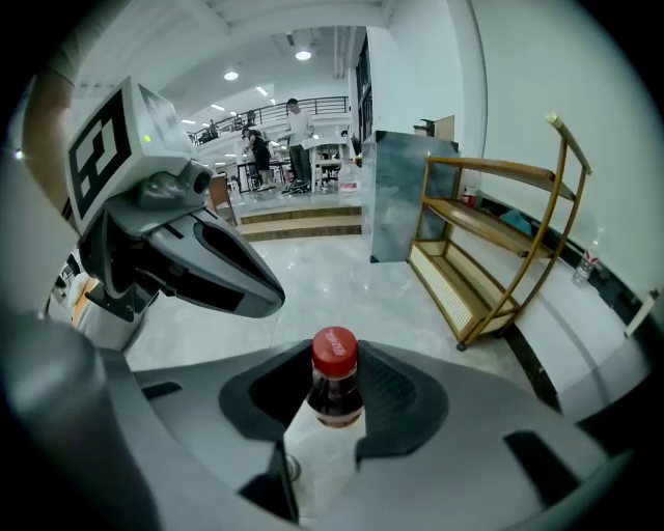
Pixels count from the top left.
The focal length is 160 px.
Prompt: From the camera, how far is the soda bottle located at column 334, row 393? Answer in a sentence.
Response: Along the camera's viewing axis, the soda bottle located at column 334, row 393 is 0.09 m out.

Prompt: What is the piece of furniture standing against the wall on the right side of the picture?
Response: It is a shelf cart with wheels.

Prompt: Answer this for the image: the surface at column 264, row 223 closer to the camera than the surface at column 299, row 229?
Response: no

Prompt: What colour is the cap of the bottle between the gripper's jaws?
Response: The cap is red.

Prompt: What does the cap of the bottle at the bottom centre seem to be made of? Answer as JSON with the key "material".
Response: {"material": "plastic"}

